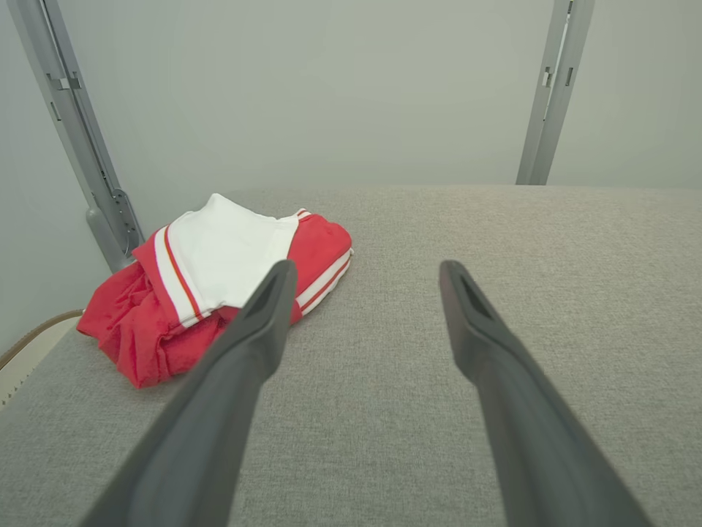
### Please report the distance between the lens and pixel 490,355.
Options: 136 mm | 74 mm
74 mm

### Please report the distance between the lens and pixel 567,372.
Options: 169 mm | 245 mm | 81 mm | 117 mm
245 mm

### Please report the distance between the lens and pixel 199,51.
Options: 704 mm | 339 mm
704 mm

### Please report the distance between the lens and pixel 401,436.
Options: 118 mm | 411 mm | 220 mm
220 mm

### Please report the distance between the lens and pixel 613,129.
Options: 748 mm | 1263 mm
748 mm

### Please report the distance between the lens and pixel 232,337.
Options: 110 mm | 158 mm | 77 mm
77 mm

